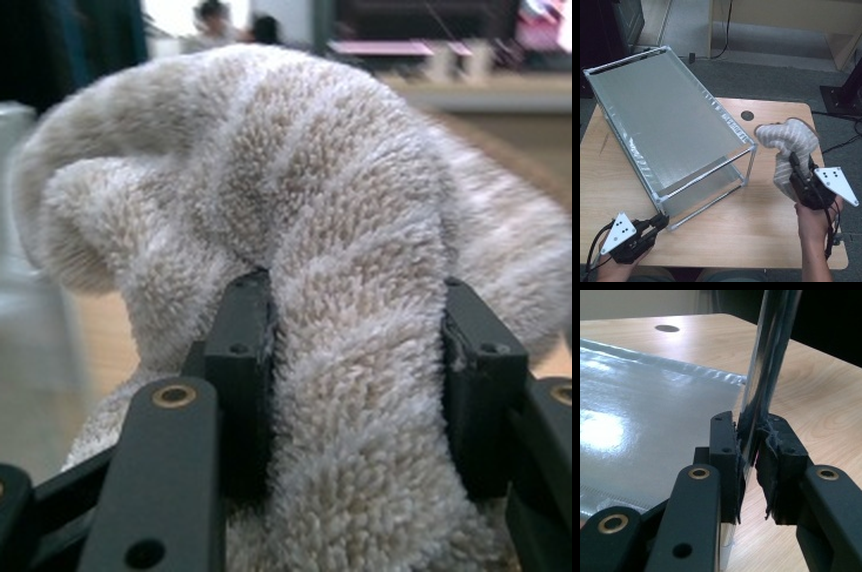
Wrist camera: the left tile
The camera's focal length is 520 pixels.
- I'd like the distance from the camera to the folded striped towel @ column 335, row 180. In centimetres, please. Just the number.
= 9.2
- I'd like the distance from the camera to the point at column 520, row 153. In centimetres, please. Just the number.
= 147.8
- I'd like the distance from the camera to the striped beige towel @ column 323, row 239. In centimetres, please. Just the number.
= 9.0
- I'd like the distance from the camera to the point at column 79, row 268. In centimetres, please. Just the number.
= 12.5
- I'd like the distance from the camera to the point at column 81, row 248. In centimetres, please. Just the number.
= 12.0
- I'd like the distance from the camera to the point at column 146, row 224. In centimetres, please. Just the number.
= 10.9
